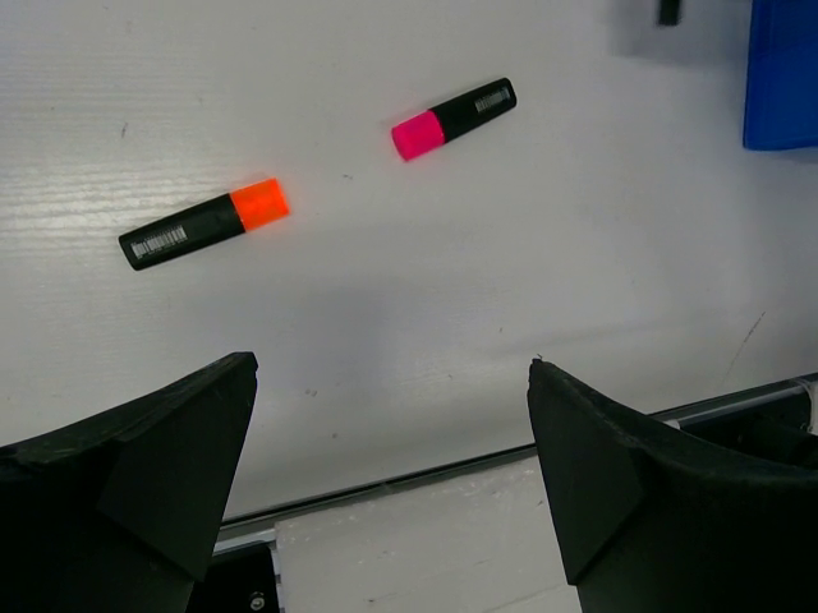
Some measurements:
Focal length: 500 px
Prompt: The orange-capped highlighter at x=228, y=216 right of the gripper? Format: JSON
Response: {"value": false}

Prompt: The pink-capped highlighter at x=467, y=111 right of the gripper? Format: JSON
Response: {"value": true}

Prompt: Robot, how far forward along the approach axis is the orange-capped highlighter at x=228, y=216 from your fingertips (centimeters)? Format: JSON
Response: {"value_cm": 16.9}

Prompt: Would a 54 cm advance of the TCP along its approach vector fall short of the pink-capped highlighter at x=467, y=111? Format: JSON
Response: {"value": false}

